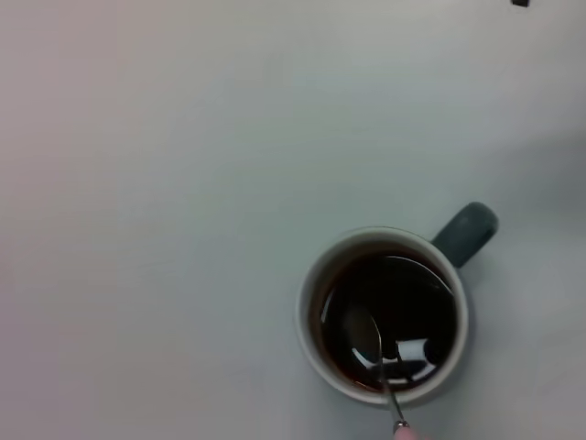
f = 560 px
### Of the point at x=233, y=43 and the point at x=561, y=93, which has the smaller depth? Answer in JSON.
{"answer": "point at x=561, y=93"}

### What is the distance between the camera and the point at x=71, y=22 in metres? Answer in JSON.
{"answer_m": 0.446}

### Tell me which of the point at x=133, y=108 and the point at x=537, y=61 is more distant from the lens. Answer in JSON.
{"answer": "point at x=133, y=108"}

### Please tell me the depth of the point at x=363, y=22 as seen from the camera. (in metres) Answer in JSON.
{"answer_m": 0.382}

